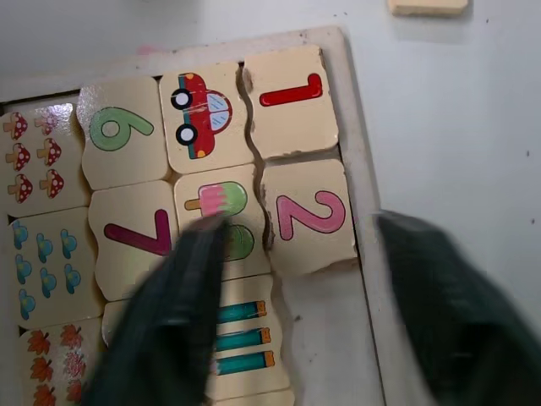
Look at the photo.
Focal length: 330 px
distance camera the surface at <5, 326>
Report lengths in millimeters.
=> I'd say 107 mm.
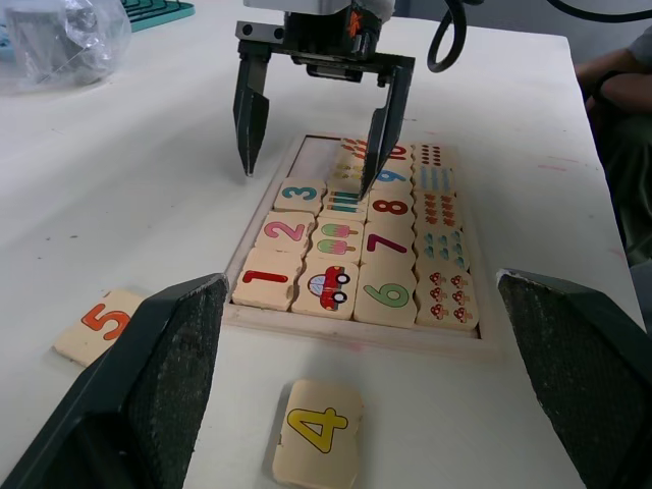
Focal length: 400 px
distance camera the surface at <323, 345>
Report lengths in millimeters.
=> I'd say 169 mm.
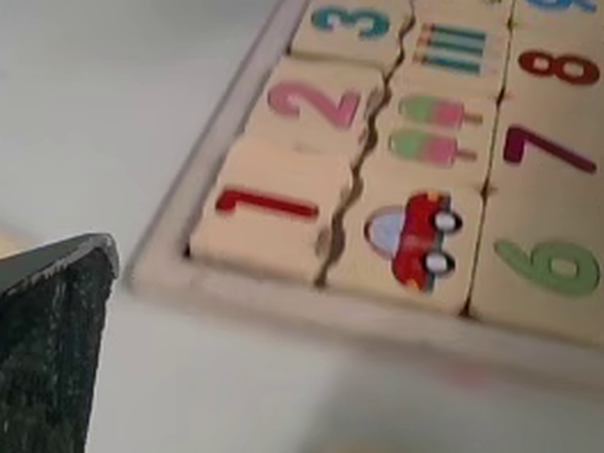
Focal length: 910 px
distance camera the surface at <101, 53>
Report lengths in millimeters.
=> I'd say 231 mm.
